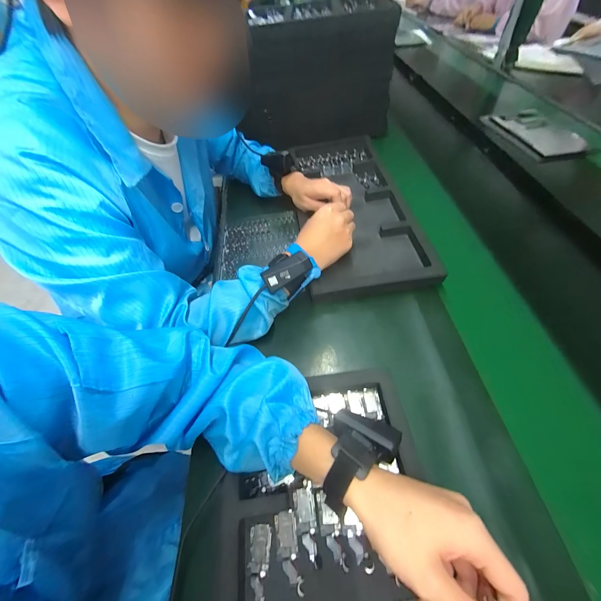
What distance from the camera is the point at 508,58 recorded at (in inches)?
41.18

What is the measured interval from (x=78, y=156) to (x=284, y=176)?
349 millimetres

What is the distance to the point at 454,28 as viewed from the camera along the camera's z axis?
151.7cm

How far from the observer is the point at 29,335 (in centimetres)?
17.8

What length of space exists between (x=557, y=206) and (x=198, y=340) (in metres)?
0.88

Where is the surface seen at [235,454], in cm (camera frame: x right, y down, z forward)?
(-6.7, 15.8, 27.0)

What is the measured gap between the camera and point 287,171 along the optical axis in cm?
54.6

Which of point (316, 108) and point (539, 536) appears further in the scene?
point (316, 108)

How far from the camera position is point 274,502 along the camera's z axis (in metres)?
0.28

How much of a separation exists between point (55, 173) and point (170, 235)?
0.18m

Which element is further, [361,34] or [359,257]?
[361,34]

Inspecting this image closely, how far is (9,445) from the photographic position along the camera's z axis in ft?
0.51

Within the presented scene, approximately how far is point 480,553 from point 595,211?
851mm

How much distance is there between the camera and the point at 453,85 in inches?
52.16

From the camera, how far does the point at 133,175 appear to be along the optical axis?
1.119 feet

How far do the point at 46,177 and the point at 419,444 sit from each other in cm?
50.6

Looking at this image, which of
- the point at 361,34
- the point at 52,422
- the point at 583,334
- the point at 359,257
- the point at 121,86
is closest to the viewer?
the point at 52,422

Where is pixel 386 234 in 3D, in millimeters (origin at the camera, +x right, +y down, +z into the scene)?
(168, -127, 508)

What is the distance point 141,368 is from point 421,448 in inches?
12.96

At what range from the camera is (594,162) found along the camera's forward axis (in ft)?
2.03

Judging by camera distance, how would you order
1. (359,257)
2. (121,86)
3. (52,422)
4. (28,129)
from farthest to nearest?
(359,257) → (121,86) → (28,129) → (52,422)

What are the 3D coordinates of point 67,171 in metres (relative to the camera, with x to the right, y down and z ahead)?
(-0.242, -0.134, 0.272)

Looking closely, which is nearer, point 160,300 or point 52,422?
point 52,422
